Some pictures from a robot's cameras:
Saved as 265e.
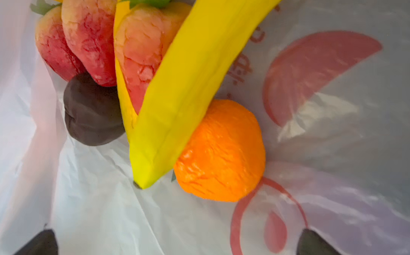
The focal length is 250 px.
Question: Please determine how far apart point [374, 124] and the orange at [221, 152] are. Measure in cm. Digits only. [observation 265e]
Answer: 7.2

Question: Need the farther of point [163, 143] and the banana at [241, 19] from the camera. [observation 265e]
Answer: point [163, 143]

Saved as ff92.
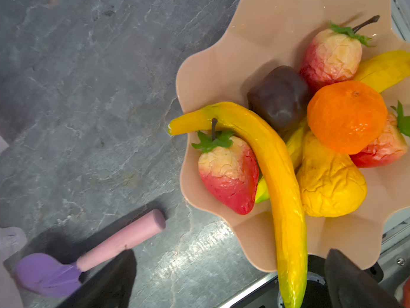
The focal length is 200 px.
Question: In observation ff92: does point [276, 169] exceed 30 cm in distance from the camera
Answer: no

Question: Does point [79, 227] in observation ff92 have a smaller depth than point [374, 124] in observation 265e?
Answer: no

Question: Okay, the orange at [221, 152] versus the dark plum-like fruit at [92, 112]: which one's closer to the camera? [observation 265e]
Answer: orange

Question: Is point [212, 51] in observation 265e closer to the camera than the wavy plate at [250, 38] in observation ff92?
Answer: yes

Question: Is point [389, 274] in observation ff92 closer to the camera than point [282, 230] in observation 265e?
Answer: no

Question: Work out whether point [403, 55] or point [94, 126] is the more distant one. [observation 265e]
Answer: point [94, 126]

